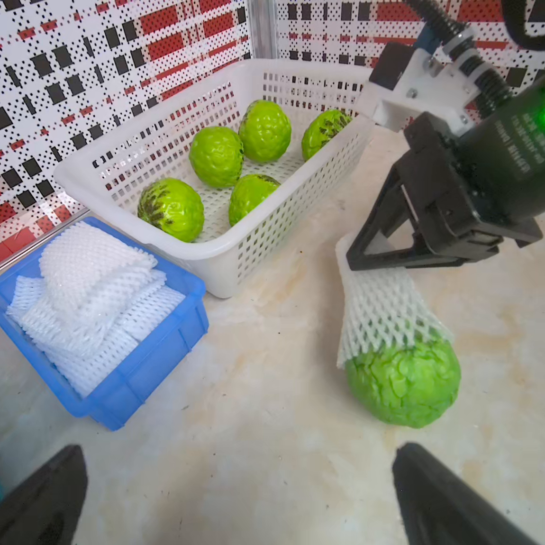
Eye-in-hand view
The separation between the fingertips and the custard apple at (405, 383) measures 148mm.
